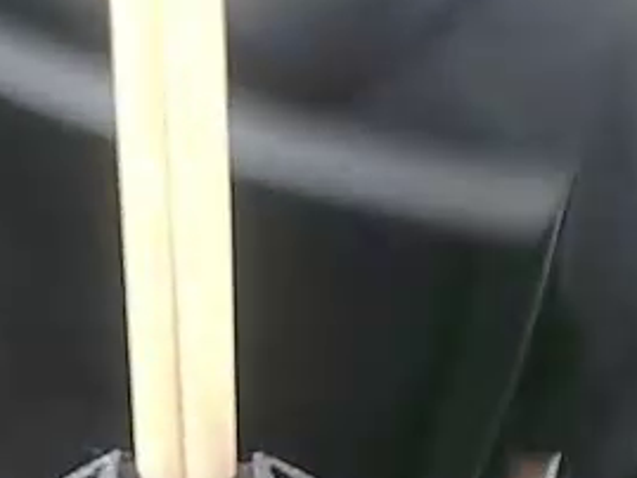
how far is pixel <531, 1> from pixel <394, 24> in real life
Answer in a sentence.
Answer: The segment joining pixel <394, 24> and pixel <531, 1> has a length of 6.0 cm.
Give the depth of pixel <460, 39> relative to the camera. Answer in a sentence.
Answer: The range from the camera to pixel <460, 39> is 46.0 cm.
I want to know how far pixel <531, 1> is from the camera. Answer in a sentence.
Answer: The camera is separated from pixel <531, 1> by 46.4 cm.
